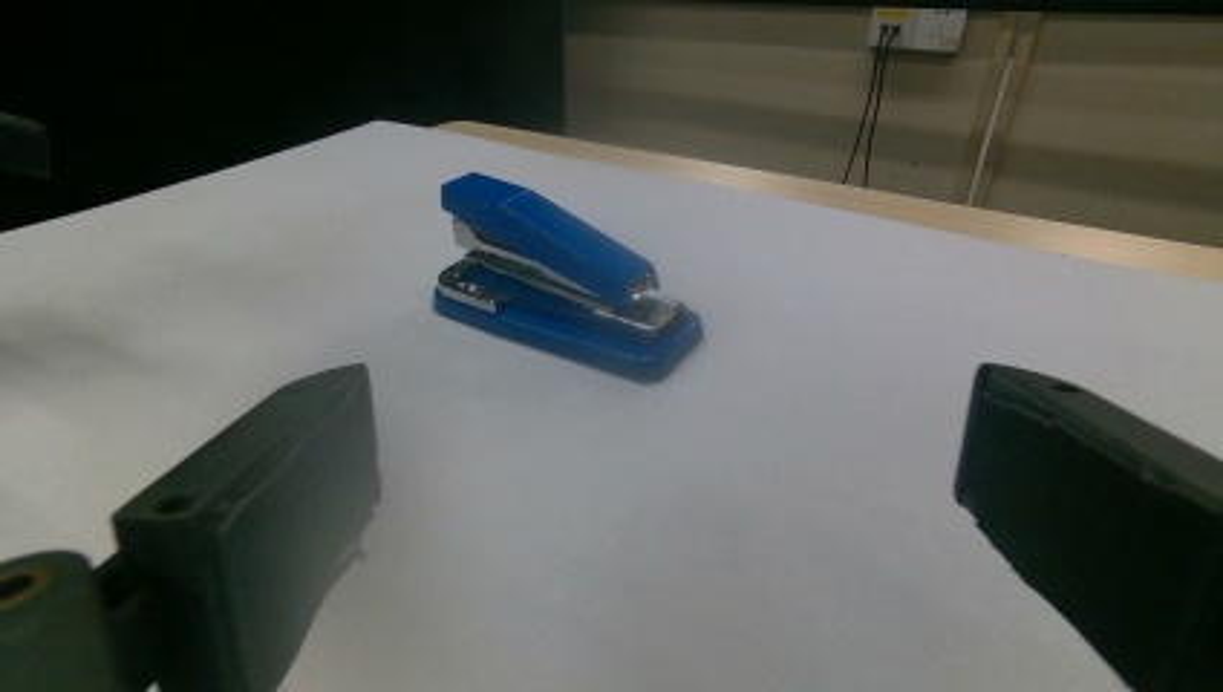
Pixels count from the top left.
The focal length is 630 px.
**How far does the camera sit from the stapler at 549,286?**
11.3 in

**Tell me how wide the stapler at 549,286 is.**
2.3 in

